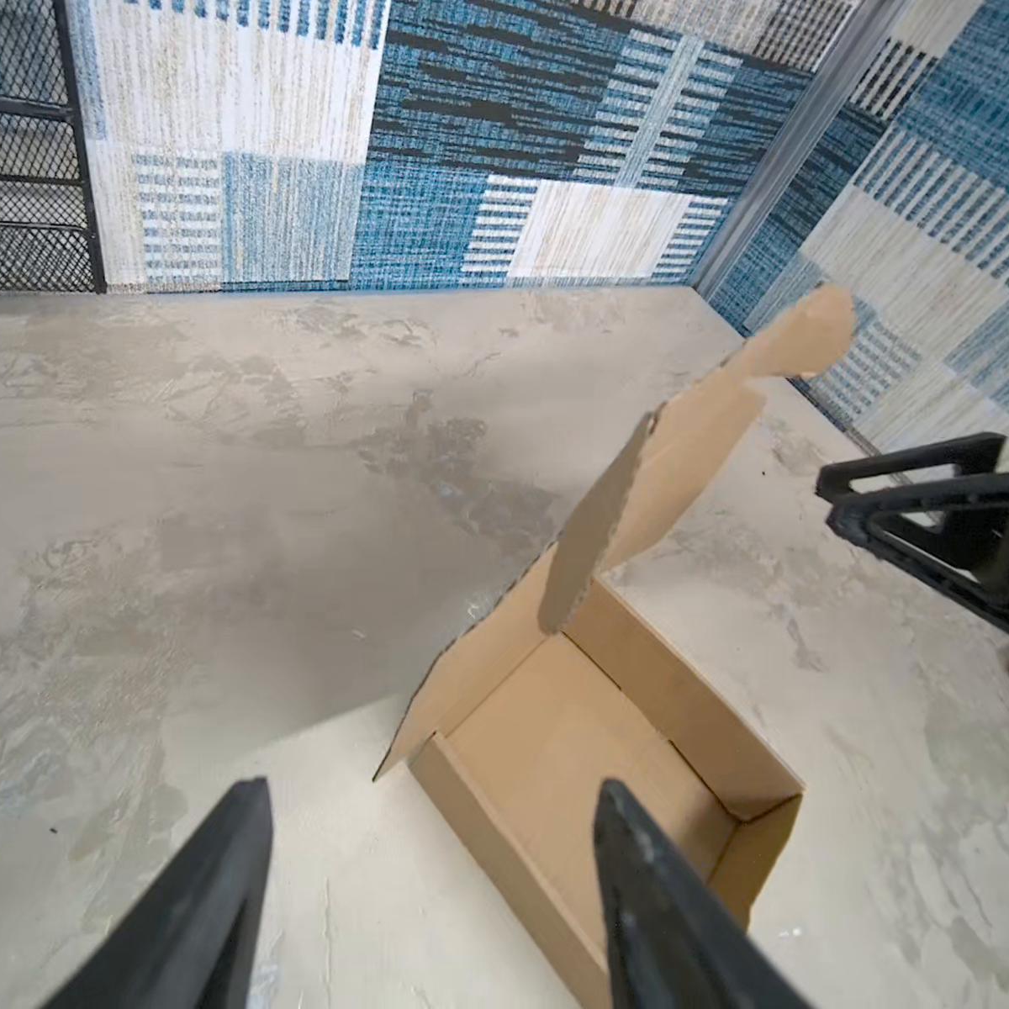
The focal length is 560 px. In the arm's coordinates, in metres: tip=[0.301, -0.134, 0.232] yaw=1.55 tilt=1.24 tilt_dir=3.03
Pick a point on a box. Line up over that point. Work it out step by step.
Box: at (596, 752)
Going straight down, the gripper lands at: (307, 964)
Gap right in the picture ≈ 0.158 m
Gap up in the picture ≈ 0.098 m
Picture right, in the arm's axes = (cos(yaw), sin(yaw)) = (cos(1.55), sin(1.55)) = (0.021, 1.000)
Picture up, in the arm's axes = (-sin(yaw), cos(yaw)) = (-1.000, 0.021)
Move = gap right × picture right + gap up × picture up = 0.158 × (0.021, 1.000) + 0.098 × (-1.000, 0.021) = (-0.095, 0.160) m
Goal = tip + move = (0.301, -0.134) + (-0.095, 0.160) = (0.206, 0.026) m
Distance to move = √((-0.095)² + 0.160²) = 0.186 m
Already lined up (within 0.02 m)? 0.186 ≥ 0.02, so no
